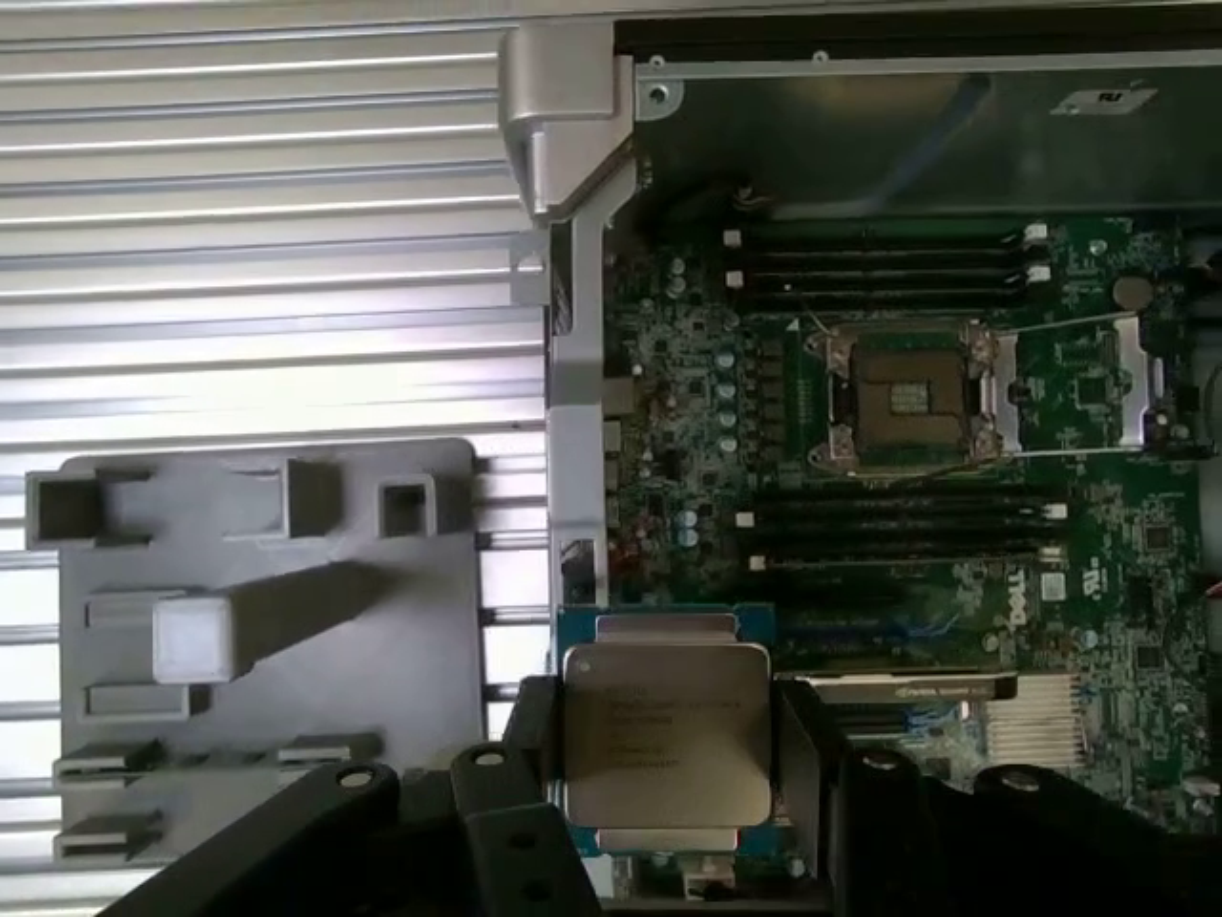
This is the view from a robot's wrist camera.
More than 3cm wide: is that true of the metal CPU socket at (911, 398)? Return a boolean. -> true
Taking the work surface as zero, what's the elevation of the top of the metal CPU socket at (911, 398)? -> ~2.0cm
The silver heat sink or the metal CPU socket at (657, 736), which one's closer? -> the metal CPU socket
